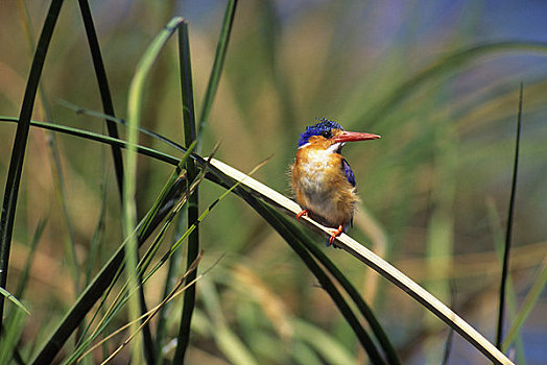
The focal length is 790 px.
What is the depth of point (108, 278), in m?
0.519
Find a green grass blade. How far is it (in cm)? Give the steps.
Location: (508, 232)
Edge pixels: (498, 346), (521, 83)
Size in the image = sqrt((521 - 498)^2 + (346 - 83)^2) = 264 px
Real size: about 19.0 cm
Depth = focal length * real size / size in the image = 790 * 19.0 / 264 = 56.9 cm
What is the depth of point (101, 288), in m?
0.520
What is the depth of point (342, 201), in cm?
67.7
